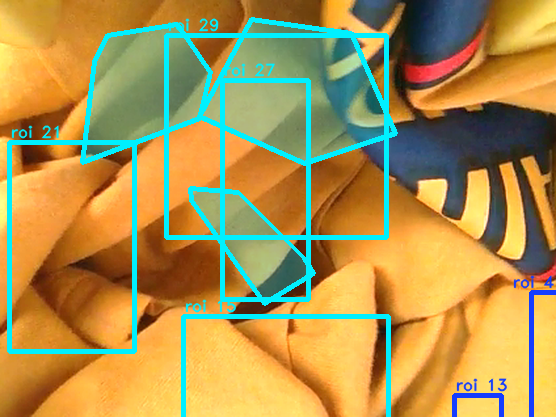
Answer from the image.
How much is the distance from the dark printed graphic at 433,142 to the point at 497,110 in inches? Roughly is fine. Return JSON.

{"value_in": 1}

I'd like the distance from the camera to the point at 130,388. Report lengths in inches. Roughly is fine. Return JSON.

{"value_in": 4}

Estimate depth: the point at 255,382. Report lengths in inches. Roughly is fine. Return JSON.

{"value_in": 4}

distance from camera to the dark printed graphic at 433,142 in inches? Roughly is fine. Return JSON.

{"value_in": 4}

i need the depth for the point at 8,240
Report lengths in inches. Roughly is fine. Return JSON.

{"value_in": 4}

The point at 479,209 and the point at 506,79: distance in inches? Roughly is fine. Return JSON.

{"value_in": 1}

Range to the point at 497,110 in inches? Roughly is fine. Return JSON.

{"value_in": 4}

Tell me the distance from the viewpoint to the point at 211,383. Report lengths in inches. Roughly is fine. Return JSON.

{"value_in": 4}

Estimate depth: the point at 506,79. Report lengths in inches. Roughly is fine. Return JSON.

{"value_in": 3}

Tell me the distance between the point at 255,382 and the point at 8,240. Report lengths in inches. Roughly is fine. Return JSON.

{"value_in": 2}

